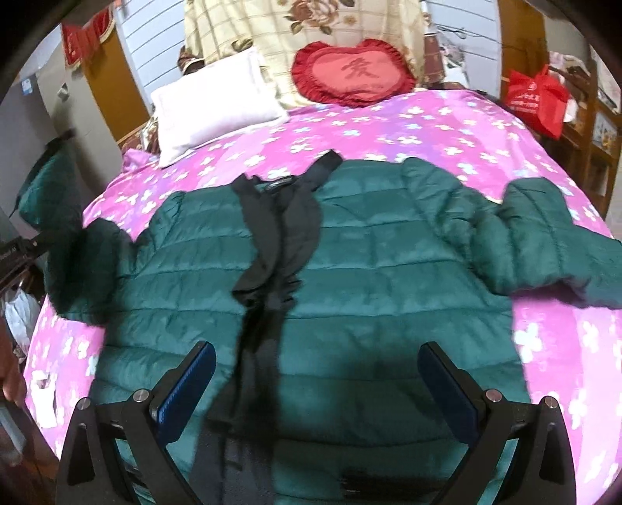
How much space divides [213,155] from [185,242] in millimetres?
384

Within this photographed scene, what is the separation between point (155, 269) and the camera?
0.855 feet

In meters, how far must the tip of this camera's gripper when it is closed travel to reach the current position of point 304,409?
0.059

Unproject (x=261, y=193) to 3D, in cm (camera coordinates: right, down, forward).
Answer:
(-6.8, -10.8, 29.7)

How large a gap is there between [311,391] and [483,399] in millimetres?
120

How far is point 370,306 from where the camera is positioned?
191 mm

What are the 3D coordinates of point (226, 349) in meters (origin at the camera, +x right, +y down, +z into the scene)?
(-0.073, 0.063, 0.187)

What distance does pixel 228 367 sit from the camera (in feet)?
0.583

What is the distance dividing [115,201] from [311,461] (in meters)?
0.795

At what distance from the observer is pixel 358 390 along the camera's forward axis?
5.93 inches

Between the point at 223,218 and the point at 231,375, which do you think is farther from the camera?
the point at 223,218

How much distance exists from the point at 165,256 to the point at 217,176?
243 mm

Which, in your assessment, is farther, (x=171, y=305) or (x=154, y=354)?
(x=171, y=305)

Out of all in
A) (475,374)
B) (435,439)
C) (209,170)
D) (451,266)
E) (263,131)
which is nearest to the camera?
(435,439)

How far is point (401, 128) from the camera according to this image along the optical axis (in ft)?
1.471

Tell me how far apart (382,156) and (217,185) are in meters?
0.311

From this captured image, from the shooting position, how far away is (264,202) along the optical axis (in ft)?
0.927

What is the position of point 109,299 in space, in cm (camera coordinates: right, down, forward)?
(-28.7, 3.4, 24.6)

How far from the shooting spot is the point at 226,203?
31.2cm

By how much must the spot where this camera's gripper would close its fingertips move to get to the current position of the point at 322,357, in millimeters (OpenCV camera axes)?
(5, 24, 41)

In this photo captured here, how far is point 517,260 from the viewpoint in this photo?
0.143 metres

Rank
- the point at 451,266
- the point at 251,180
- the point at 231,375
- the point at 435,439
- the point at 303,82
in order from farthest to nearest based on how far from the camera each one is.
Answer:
the point at 303,82
the point at 251,180
the point at 451,266
the point at 231,375
the point at 435,439

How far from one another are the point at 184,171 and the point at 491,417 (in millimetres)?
676

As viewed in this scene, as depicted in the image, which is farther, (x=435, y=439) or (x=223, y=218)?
(x=223, y=218)

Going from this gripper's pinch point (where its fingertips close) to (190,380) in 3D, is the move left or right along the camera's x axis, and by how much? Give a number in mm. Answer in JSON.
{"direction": "left", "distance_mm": 50}

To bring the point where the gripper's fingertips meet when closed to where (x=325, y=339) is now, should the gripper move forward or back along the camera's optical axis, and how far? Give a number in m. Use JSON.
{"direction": "forward", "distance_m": 0.049}

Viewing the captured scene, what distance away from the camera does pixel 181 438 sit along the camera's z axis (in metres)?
0.137
